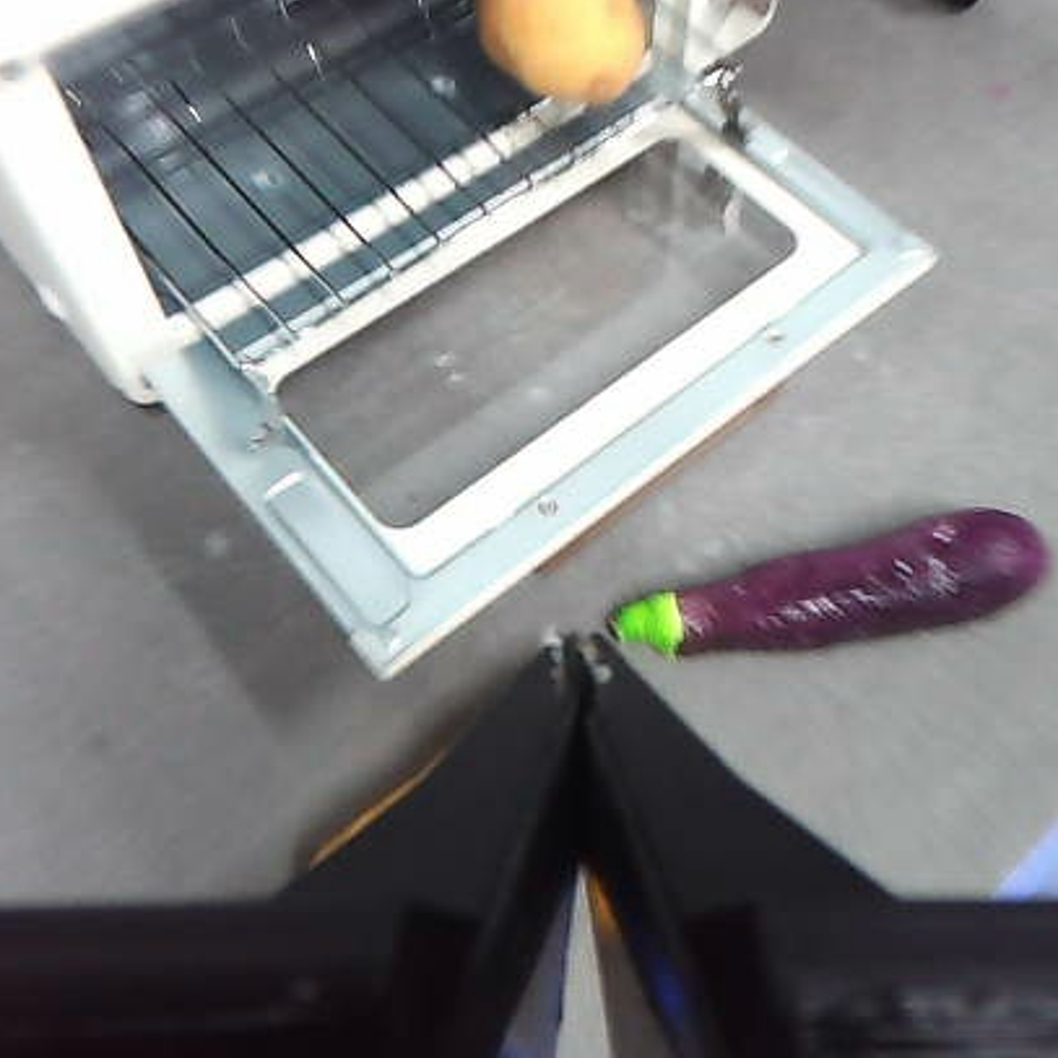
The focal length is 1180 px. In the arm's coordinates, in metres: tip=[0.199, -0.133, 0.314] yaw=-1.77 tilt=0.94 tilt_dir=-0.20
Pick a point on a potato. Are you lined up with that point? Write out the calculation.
Potato: pixel (560, 1)
Where the gripper would land if lowered vertically: below the image
Gap right in the image ≈ -0.007 m
Gap up in the image ≈ 0.364 m
Image right, in the arm's axes = (cos(yaw), sin(yaw)) = (cos(-1.77), sin(-1.77)) = (-0.198, -0.980)
Image up, in the arm's axes = (-sin(yaw), cos(yaw)) = (0.980, -0.198)
Move = gap right · image right + gap up · image up = -0.007 · (-0.198, -0.980) + 0.364 · (0.980, -0.198) = (0.358, -0.065) m
Goal = tip + move = (0.199, -0.133) + (0.358, -0.065) = (0.557, -0.198) m
Distance to move = √(0.358² + (-0.065)²) = 0.364 m
Lined up (within 0.02 m)? 0.364 ≥ 0.02, so no
